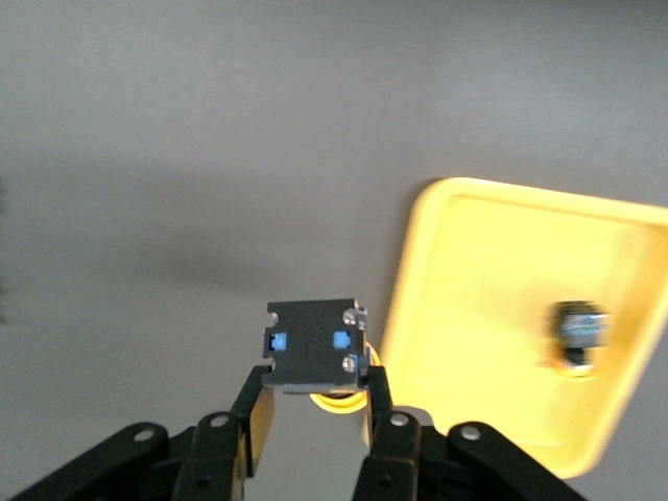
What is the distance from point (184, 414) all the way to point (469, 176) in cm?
43.0

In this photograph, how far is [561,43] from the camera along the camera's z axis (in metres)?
0.340

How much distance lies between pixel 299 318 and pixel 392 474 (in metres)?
0.070

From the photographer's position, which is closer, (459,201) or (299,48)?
(299,48)

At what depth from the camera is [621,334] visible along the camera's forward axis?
1.375ft

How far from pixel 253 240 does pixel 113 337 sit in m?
0.208

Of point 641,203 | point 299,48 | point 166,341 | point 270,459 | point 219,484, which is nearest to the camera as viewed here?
point 219,484

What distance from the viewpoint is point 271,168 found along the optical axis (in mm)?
387

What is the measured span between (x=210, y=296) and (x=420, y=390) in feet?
0.857

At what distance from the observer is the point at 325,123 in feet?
1.214

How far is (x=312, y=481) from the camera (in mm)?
527

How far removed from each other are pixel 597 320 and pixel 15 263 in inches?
23.99

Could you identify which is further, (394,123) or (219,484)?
(394,123)

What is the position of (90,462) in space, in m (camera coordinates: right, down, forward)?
(-0.060, 0.052, 0.098)

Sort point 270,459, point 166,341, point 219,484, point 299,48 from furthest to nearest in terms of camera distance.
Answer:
point 270,459
point 166,341
point 299,48
point 219,484

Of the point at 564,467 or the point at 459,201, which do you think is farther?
the point at 564,467

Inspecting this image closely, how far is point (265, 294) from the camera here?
1.423 ft

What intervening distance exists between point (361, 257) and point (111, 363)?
322mm

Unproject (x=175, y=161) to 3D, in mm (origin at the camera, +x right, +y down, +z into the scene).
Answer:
(-155, -87, 387)

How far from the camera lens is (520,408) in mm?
473

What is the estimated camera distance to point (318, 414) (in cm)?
48.7

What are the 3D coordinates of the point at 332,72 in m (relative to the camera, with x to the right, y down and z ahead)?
(-0.004, -0.158, 0.355)

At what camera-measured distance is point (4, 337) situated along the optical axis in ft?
1.525
